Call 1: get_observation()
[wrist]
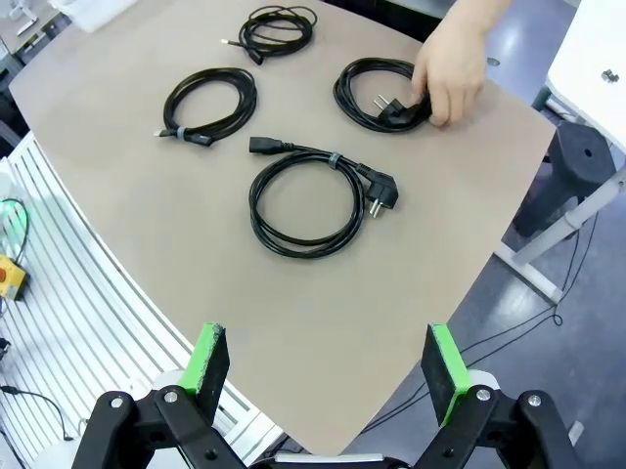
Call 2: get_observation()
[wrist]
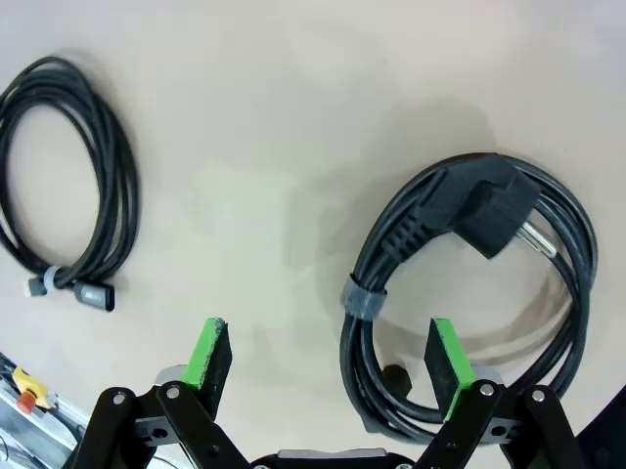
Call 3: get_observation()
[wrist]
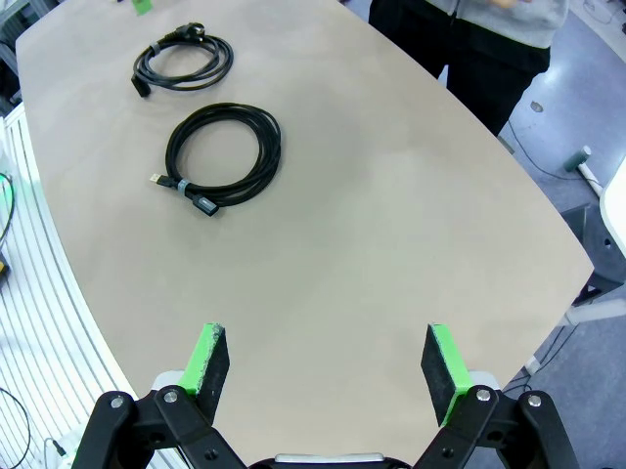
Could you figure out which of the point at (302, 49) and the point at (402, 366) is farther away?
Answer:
point at (302, 49)
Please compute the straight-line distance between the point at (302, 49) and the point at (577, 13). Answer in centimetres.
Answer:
297.8
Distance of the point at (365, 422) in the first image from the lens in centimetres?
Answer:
35.4
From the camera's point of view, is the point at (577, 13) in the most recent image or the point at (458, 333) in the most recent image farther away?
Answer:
point at (577, 13) in the most recent image
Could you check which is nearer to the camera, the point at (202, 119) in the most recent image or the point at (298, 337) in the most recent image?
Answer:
point at (298, 337) in the most recent image
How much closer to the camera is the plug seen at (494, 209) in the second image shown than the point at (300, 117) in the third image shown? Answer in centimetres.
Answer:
34.8
